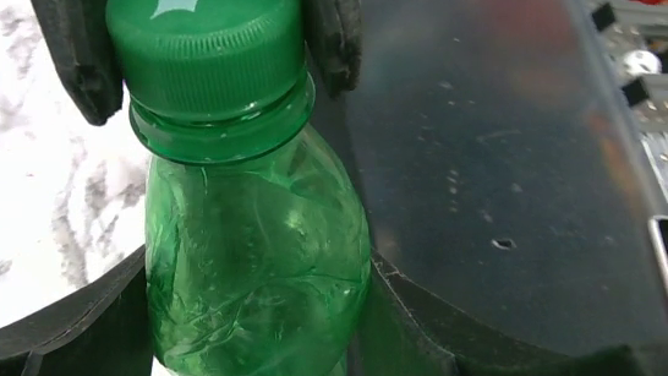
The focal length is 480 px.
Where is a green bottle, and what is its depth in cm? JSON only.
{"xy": [258, 232], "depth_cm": 9.5}
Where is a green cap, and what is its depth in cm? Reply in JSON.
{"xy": [204, 20], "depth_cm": 6.3}
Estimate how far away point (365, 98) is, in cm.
46.2
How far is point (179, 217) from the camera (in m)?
0.096
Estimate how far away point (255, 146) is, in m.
0.080
